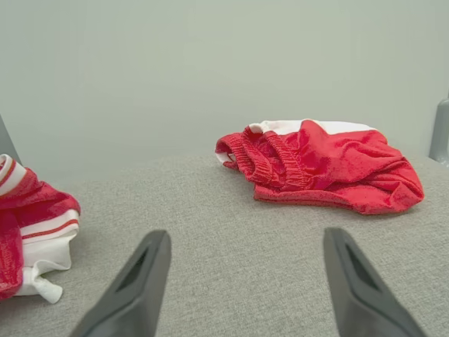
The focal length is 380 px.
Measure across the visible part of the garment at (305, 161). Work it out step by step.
Physical span ~ 20.1 cm
Edges: (215, 149), (417, 176)
Apparent span = sqrt((417 - 215)**2 + (176 - 149)**2) = 204 px
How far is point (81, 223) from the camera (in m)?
0.351
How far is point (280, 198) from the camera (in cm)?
33.6
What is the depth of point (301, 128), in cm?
36.2
